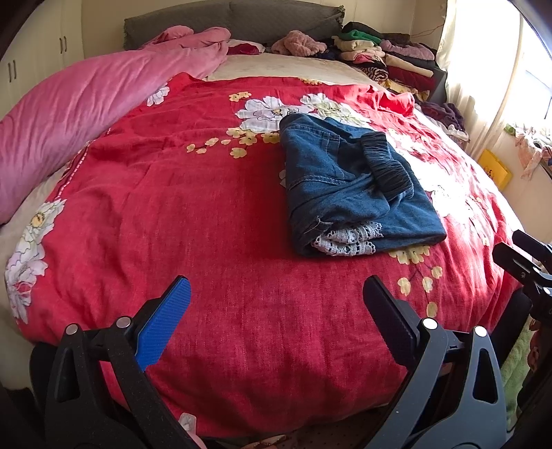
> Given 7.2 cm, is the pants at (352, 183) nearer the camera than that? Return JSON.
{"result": false}
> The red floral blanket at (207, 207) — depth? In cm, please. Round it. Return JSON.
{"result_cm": 21}
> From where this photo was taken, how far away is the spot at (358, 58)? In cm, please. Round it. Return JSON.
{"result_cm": 124}
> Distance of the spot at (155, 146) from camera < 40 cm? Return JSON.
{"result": true}
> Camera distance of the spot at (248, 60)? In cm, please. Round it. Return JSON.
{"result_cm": 101}
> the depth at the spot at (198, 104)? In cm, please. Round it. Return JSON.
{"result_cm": 34}
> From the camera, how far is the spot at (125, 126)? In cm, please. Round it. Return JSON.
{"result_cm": 30}
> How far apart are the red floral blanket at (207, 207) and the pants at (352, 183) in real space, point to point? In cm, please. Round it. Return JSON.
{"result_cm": 14}
